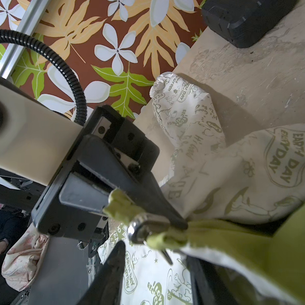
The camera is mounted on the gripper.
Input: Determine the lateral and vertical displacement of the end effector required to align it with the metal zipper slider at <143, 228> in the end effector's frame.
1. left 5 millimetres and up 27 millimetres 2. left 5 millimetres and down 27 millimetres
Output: 1
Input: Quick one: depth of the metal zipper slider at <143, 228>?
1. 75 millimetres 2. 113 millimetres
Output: 1
